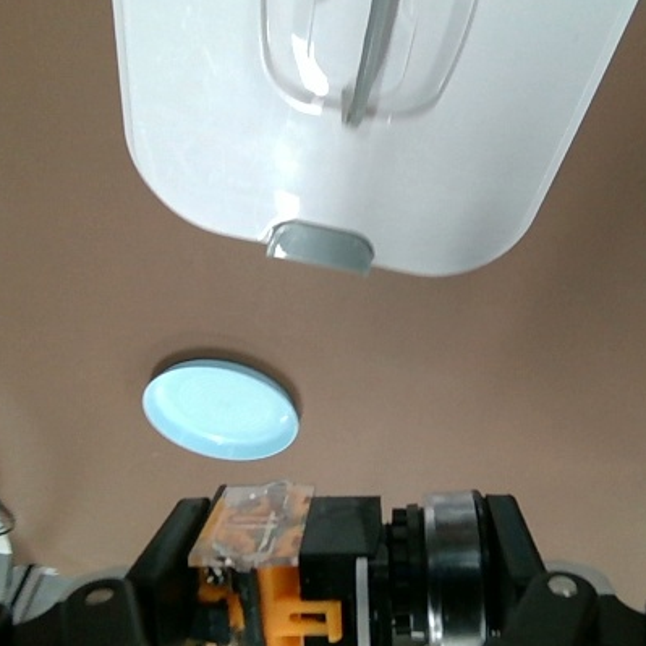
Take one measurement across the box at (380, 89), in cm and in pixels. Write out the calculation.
Physical size ~ 24.6 cm
Endpoints: (120, 89), (596, 89)
Size in pixels = 596 - 120 = 476 px
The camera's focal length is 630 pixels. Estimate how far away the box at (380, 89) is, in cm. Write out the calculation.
Distance = focal length * physical size / size in pixels = 630 * 24.6 / 476 = 32.6 cm
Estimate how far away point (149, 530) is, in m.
1.028
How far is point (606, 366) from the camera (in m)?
0.677
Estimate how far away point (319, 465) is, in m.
0.854
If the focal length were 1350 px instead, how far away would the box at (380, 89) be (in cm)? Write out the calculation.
Distance = focal length * physical size / size in pixels = 1350 * 24.6 / 476 = 69.8 cm
